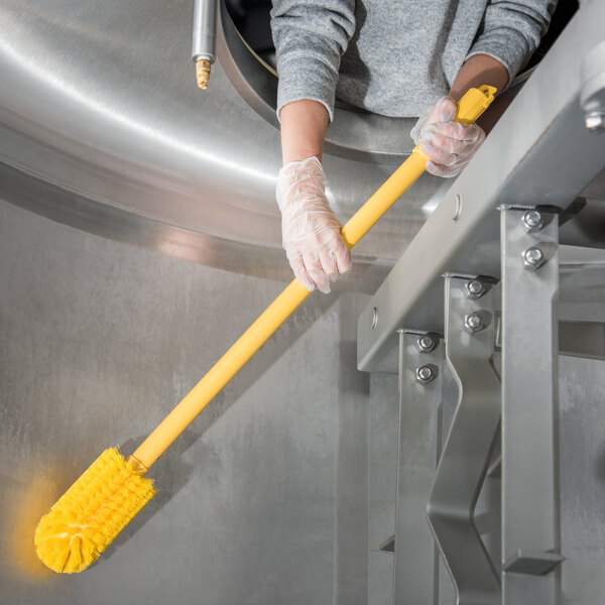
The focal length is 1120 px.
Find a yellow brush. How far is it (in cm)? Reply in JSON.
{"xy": [127, 477], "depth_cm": 136.3}
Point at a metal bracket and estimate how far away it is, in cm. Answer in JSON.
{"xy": [466, 447], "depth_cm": 120.3}
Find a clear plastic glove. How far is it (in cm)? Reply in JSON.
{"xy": [310, 226], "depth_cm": 126.4}
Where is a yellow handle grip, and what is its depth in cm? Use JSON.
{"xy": [295, 294], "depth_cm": 132.1}
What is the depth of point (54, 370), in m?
1.42
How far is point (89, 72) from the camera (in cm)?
142.5
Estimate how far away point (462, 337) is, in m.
1.22
